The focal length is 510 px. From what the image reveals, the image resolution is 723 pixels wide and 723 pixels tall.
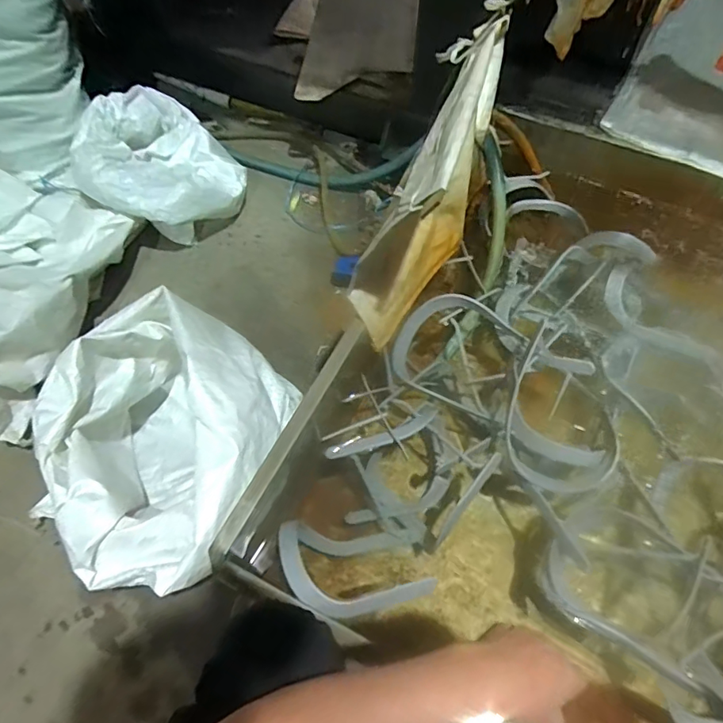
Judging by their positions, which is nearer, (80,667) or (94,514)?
(94,514)

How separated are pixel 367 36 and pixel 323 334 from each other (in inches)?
27.54

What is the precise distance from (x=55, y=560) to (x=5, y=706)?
189mm

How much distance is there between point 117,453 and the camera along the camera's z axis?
0.82 meters

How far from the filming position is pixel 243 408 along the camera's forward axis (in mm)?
677

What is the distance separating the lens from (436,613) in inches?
28.37

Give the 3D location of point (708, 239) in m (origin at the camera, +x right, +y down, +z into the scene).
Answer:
(0.592, -0.208, 0.863)

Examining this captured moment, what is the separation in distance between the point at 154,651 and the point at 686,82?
4.134 feet

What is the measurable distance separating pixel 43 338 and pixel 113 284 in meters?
0.23

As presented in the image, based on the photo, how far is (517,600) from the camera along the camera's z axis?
729mm

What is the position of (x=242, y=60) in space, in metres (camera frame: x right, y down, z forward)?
(-0.283, -0.718, 1.207)

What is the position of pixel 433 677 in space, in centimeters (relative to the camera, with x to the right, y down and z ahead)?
(5.0, 22.1, 35.3)

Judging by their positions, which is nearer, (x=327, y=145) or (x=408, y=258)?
(x=408, y=258)

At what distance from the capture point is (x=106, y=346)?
714 mm

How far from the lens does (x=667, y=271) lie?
0.89 m

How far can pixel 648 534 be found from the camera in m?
0.70

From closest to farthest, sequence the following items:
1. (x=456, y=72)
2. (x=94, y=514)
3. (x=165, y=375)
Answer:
(x=94, y=514) → (x=456, y=72) → (x=165, y=375)

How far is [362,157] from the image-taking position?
1187 millimetres

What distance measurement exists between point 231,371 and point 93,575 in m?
0.31

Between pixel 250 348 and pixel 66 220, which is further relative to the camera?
pixel 66 220

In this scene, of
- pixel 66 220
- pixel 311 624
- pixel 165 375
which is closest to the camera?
pixel 311 624

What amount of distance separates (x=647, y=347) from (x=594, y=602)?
38.9cm

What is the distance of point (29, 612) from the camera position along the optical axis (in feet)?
2.50
